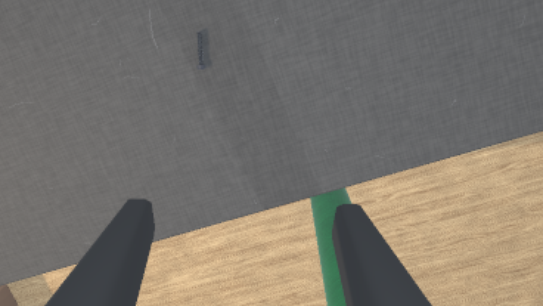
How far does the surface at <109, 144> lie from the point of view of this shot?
0.366 metres.
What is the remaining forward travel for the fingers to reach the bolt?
0.227 metres.
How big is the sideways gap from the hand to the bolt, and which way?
0.041 metres left.
